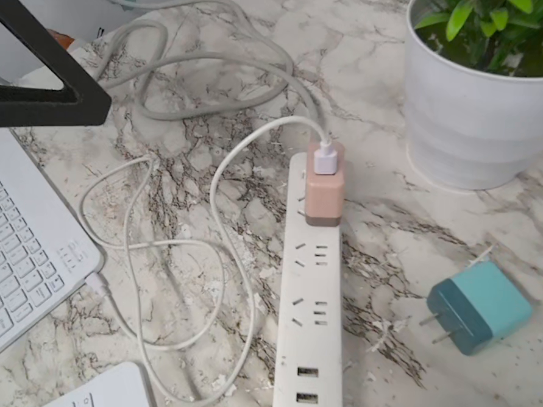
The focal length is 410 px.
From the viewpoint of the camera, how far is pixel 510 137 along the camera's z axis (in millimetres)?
280

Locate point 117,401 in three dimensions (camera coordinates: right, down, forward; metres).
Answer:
(-0.106, 0.126, 0.271)

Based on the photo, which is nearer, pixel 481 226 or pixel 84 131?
pixel 481 226

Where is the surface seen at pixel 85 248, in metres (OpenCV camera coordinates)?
(-0.163, 0.036, 0.344)

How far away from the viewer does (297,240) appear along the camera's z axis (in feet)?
0.998

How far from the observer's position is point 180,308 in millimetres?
310

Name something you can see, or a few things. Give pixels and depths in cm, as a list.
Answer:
- small connector (98, 283): 32.2 cm

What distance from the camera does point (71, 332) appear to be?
1.005 ft

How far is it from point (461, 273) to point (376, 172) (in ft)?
0.378

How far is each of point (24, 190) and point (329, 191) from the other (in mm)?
310

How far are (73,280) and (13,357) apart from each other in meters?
0.067

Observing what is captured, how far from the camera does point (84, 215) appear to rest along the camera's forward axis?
37.4cm

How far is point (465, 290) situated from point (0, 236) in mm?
386

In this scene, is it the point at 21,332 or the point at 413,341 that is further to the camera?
the point at 21,332

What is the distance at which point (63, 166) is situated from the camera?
1.362 feet

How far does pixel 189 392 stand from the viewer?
27.3 cm

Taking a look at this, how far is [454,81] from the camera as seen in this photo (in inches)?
10.37

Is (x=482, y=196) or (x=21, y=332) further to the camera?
(x=482, y=196)
